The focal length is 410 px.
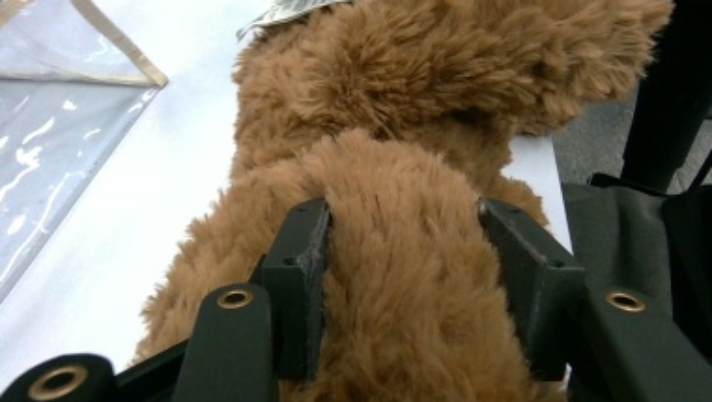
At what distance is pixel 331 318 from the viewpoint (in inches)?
3.19

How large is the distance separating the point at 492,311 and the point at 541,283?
0.040ft

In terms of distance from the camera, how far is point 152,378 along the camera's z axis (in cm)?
6.2

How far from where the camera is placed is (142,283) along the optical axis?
0.738ft

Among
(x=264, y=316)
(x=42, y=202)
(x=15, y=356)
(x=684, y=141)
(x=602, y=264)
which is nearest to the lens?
(x=264, y=316)

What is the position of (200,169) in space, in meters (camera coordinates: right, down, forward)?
(-0.102, -0.021, 0.270)

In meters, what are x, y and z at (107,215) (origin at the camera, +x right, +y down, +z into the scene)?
(-0.154, 0.009, 0.255)

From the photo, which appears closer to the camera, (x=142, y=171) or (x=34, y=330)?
(x=34, y=330)

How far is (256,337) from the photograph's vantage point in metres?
0.058

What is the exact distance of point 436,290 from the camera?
0.080 metres

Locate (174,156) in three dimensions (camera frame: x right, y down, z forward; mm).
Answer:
(-123, -30, 279)

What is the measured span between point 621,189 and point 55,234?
0.438 meters

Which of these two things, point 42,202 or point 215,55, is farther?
point 215,55

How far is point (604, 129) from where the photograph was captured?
3.669ft

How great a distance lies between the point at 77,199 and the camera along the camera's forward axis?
0.266 meters

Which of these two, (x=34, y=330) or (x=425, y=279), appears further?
(x=34, y=330)

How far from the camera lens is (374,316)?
0.257ft

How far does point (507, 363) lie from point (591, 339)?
0.015 metres

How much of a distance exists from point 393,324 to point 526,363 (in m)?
0.025

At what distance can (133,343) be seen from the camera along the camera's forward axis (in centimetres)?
20.6

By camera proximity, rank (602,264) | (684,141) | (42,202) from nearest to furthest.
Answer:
(42,202), (602,264), (684,141)

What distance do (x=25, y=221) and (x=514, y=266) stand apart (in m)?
0.300

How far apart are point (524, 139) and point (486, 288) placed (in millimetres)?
201
